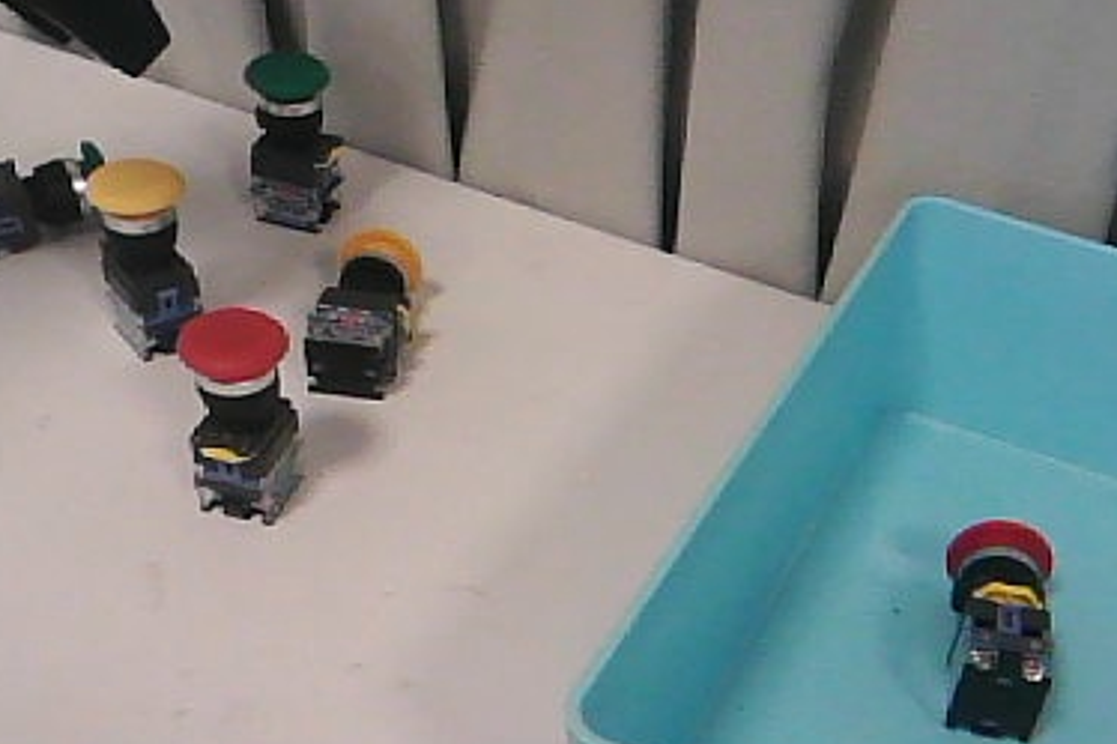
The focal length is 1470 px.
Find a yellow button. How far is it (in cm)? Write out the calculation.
Position in the image: (132, 186)
Edge pixels: (88, 188), (183, 188)
Size in pixels = 183 − 88 = 95 px
True size ≈ 3.6 cm
Distance = focal length × true size / size in pixels = 1470 × 3.6 / 95 = 55.7 cm
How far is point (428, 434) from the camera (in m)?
0.608
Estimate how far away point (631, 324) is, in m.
0.676
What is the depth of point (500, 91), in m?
0.705
